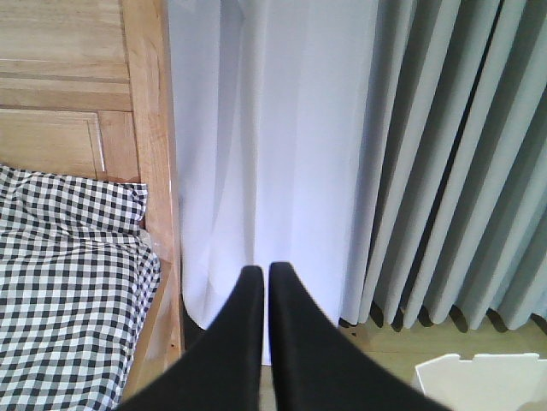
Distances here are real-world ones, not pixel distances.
Query: how far is it the point at (390, 250) to the point at (420, 139)
Tell me briefly.
Result: Somewhere around 0.372 metres.
Query: What's the range from the camera to the point at (132, 80)? Tell me briefly.
Result: That's 0.753 metres.
Query: how far apart the point at (448, 322) and the point at (132, 80)
Tell me briefly.
Result: Around 1.215 metres.
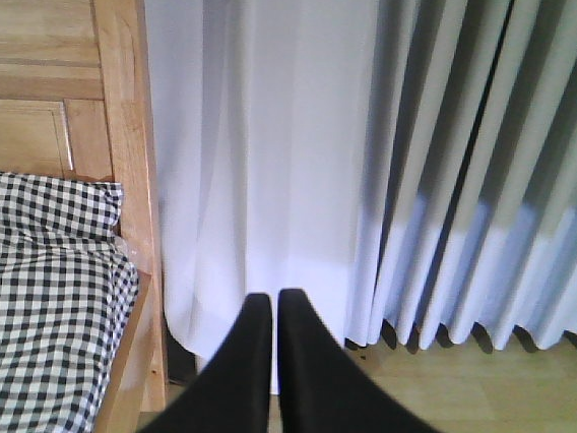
Query: how far is it the point at (156, 78) to the point at (506, 389)
Tell me briefly.
Result: Somewhere around 1.149 metres.
Query: What's the range from the camera to the point at (534, 344)? Tell me briefly.
Result: That's 1.495 metres.
Query: how far apart the point at (289, 354) and the point at (441, 101)
Tell me briefly.
Result: Around 1.041 metres.
